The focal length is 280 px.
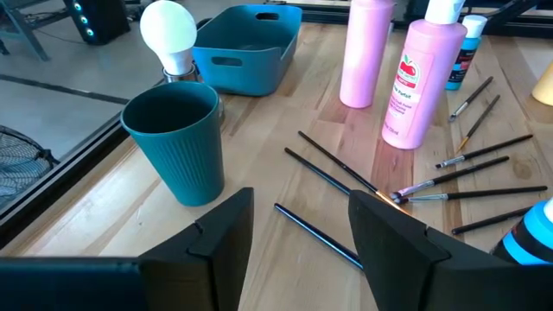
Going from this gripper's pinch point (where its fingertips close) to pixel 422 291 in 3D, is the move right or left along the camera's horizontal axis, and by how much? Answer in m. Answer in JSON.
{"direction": "right", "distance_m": 0.022}

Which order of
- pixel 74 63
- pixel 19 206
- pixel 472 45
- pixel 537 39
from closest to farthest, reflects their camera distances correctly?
pixel 19 206, pixel 472 45, pixel 537 39, pixel 74 63

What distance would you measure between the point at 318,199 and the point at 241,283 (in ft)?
0.676

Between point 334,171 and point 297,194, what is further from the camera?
point 334,171

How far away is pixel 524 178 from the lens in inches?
11.56

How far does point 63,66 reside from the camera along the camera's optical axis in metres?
2.683

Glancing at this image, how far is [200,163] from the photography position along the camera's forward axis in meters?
0.247

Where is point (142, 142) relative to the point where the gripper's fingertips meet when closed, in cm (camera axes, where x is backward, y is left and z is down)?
(-10.9, 11.7, -3.1)

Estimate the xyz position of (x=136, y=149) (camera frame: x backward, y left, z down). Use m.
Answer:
(-0.358, 0.183, -0.011)

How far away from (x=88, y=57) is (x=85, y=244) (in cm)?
327.8

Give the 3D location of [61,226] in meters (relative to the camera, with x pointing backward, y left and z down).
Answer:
(-0.278, 0.217, 0.069)

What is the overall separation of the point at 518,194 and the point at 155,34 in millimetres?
405

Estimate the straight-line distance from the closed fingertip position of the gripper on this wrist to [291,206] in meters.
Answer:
0.176

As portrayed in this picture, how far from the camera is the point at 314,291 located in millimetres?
221

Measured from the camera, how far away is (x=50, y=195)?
0.979 ft

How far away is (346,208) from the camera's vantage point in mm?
278

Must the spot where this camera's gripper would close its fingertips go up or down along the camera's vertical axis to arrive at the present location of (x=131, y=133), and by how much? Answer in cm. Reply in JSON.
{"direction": "up", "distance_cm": 3.8}

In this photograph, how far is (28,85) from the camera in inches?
96.28

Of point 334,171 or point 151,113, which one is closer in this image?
point 151,113

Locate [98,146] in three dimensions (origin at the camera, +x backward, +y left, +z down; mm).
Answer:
(-341, 221, -14)

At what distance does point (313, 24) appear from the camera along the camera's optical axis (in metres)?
0.659

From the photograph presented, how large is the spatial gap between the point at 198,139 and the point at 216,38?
338 millimetres

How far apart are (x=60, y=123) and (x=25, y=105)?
50.8 centimetres

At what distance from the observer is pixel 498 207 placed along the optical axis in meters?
0.269

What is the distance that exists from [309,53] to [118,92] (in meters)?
2.199

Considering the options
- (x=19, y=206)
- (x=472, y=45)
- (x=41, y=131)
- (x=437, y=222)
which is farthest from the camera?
(x=41, y=131)

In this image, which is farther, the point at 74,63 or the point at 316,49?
the point at 74,63
